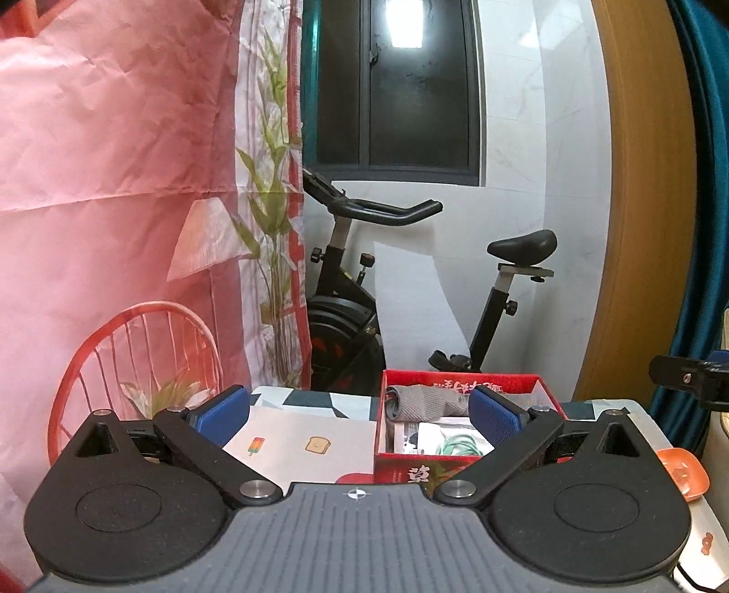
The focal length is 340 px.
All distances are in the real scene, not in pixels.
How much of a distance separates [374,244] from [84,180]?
94.3cm

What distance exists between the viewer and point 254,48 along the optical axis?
56.6 cm

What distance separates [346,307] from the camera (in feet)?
3.854

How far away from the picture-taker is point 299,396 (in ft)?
2.478

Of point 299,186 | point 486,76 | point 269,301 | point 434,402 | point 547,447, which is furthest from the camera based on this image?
point 486,76

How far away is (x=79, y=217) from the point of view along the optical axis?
264 mm

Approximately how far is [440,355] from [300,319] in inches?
17.43

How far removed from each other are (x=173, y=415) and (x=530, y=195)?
1457mm

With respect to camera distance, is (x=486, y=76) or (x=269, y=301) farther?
(x=486, y=76)

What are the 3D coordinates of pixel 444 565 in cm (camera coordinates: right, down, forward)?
(1.3, 3.9, 3.9)

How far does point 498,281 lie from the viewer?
3.578 ft

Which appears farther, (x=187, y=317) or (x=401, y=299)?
(x=401, y=299)

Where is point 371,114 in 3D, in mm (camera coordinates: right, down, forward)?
(56, -867, 1362)

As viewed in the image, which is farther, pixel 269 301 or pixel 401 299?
pixel 401 299

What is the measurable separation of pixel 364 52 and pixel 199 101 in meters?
1.213

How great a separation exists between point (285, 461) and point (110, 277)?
1.359 ft

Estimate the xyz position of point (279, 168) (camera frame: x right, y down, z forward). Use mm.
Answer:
(-199, -350, 796)

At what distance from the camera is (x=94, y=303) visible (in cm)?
30.2

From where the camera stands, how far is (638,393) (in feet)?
2.582

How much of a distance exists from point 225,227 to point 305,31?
147.0 centimetres

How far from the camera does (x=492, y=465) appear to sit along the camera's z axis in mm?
65

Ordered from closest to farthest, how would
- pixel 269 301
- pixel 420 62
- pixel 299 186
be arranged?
pixel 269 301
pixel 299 186
pixel 420 62

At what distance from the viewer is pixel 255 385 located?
77.5cm
